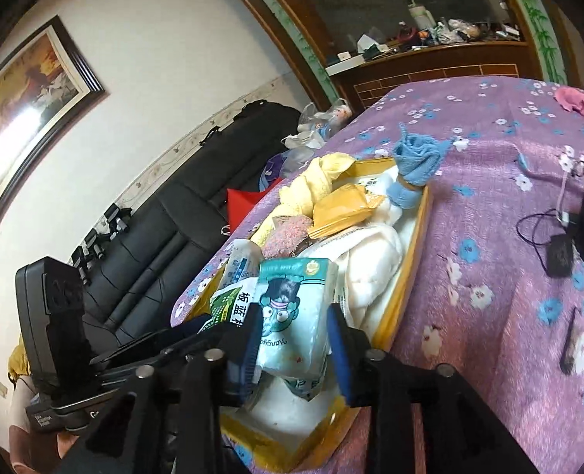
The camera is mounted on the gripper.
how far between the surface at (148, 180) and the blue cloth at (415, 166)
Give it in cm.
~132.7 cm
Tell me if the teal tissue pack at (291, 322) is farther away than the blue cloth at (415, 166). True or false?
False
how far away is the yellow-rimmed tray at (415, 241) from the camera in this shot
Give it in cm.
~14.2 cm
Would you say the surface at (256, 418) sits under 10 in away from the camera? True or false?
True
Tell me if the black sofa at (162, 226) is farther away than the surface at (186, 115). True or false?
False
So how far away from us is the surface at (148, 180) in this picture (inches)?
~44.0 in
